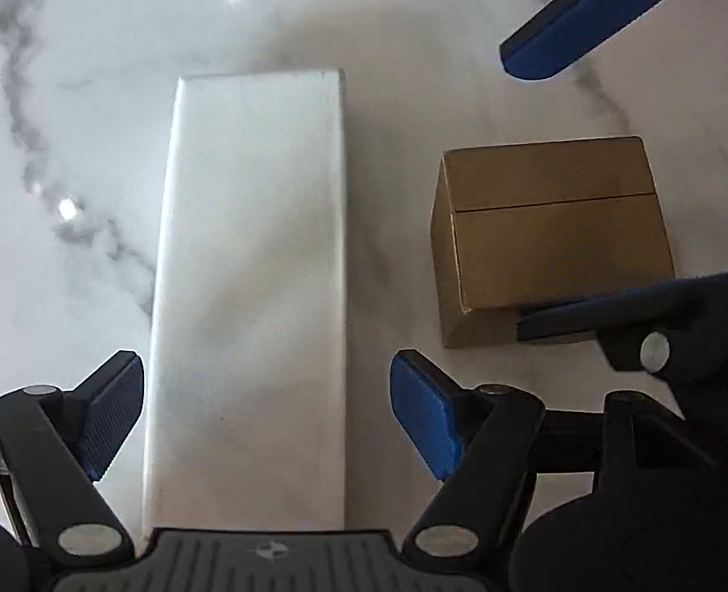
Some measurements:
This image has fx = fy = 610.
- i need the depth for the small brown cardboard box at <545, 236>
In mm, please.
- Somewhere near 163 mm.
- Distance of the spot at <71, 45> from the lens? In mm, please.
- I'd say 249 mm.
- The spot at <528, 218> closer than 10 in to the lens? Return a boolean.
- True
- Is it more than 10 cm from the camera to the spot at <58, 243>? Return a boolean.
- True
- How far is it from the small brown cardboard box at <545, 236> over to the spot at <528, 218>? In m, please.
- About 0.007 m apart.
